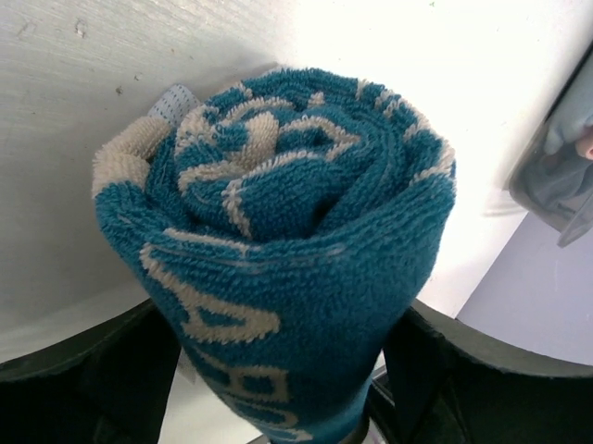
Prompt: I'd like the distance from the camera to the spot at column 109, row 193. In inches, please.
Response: 3.1

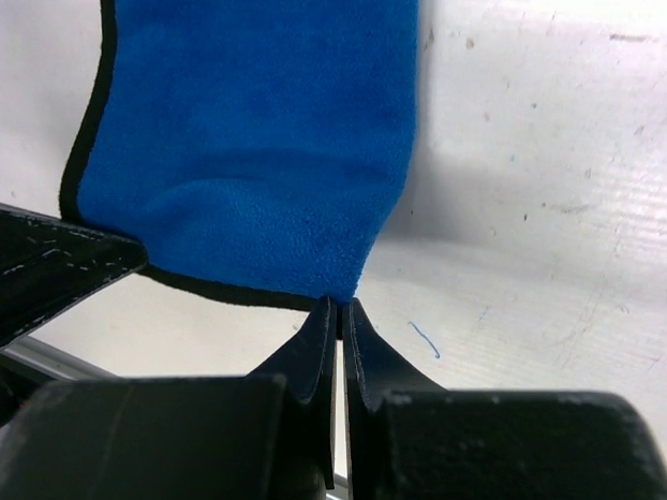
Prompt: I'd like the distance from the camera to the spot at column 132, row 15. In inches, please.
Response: 7.8

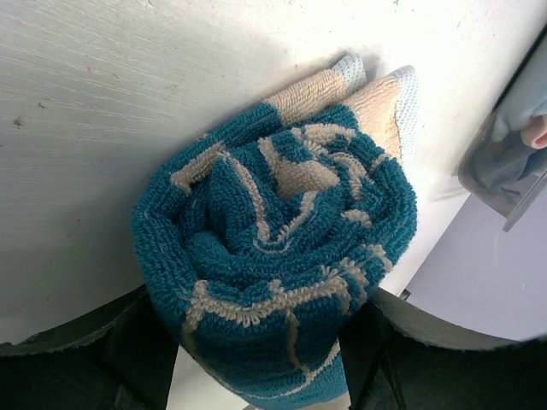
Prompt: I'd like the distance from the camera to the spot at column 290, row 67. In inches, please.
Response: 5.1

